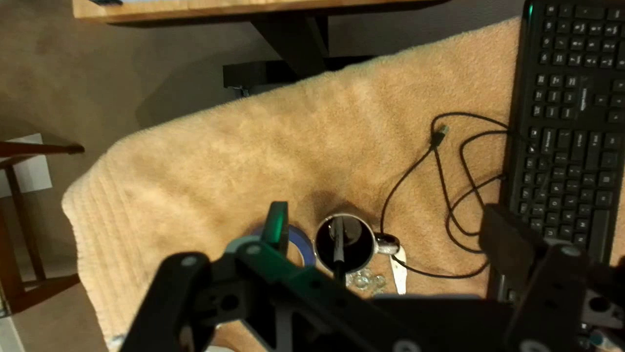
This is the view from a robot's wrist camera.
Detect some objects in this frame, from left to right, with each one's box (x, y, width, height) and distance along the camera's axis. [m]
- wooden chair: [0, 142, 84, 174], 1.036 m
- black mug: [314, 209, 85, 64], 0.474 m
- black pen: [331, 218, 15, 68], 0.463 m
- clear glass bead: [354, 275, 16, 15], 0.498 m
- clear glass bead: [373, 275, 13, 13], 0.494 m
- white utility knife: [389, 245, 18, 49], 0.491 m
- black keyboard: [500, 0, 125, 263], 0.434 m

